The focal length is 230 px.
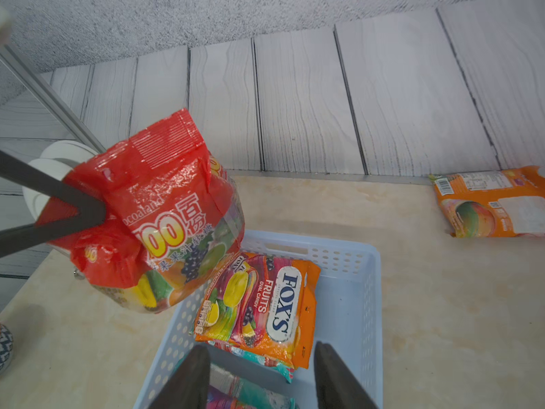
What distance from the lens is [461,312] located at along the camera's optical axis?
314 millimetres

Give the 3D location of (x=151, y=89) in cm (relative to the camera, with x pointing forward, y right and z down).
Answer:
(52.6, -27.8, -24.2)

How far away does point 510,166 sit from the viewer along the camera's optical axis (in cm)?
39.5

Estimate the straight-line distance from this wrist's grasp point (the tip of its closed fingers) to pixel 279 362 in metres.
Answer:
0.232

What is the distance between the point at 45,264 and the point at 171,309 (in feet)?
1.204

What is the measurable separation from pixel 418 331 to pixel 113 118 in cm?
79.2

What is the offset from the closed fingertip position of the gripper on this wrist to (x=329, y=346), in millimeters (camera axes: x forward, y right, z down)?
(-7, 25, -6)

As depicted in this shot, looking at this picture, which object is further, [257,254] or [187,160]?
[257,254]

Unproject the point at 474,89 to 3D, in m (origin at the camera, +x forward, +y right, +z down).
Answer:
(0.350, 0.287, -0.153)

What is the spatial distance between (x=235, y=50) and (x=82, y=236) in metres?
0.383

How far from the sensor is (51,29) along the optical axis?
1.559 feet

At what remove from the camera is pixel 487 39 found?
0.318 m

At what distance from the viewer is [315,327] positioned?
329 mm

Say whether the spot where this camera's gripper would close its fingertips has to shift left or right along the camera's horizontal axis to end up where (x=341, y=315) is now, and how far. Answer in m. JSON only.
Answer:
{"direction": "right", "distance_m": 0.103}

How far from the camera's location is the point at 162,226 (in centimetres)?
16.9

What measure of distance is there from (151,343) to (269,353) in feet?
0.694

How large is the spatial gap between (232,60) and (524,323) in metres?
0.566

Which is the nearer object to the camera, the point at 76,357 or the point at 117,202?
the point at 117,202

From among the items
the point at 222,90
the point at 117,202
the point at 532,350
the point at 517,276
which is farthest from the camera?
the point at 222,90

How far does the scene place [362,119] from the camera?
0.422 m

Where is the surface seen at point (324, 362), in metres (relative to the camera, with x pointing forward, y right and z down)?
(0.076, 0.018, 0.050)

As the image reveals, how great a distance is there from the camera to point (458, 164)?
1.385 ft

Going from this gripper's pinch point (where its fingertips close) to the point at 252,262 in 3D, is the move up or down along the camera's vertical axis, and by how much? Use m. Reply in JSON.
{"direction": "down", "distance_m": 0.029}

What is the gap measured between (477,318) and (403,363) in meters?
0.116

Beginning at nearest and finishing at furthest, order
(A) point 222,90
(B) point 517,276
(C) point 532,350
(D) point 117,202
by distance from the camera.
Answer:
(D) point 117,202, (C) point 532,350, (B) point 517,276, (A) point 222,90

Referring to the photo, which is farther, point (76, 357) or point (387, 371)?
point (76, 357)

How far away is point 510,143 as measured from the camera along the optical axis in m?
0.376
